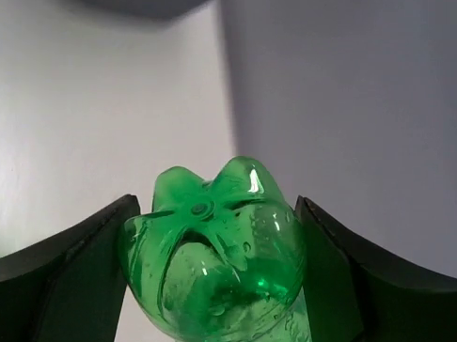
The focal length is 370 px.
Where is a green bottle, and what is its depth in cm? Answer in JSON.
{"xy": [214, 260], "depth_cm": 10.1}
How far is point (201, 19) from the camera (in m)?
0.598
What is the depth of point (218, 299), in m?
0.098
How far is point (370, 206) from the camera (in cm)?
47.5
